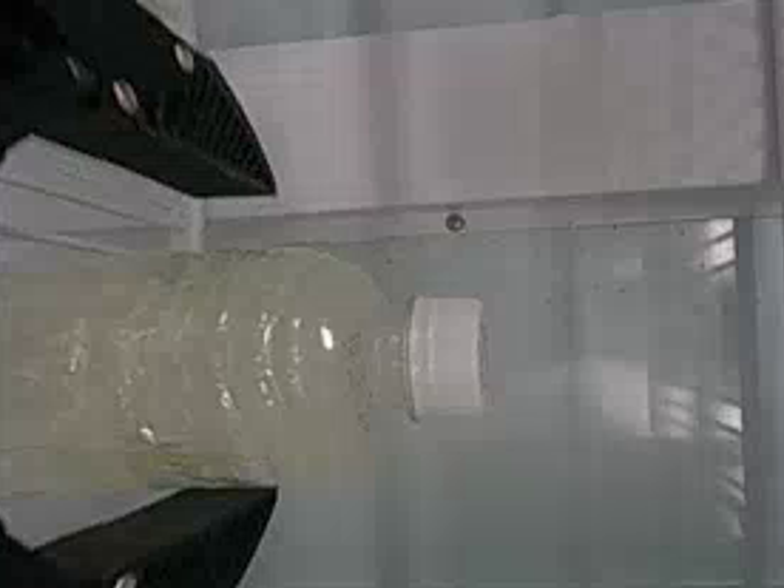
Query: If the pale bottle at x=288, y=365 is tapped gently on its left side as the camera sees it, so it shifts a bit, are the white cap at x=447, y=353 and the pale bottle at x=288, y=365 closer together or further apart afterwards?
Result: Closer together.
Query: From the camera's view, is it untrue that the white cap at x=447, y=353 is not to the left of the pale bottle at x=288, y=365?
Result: No.
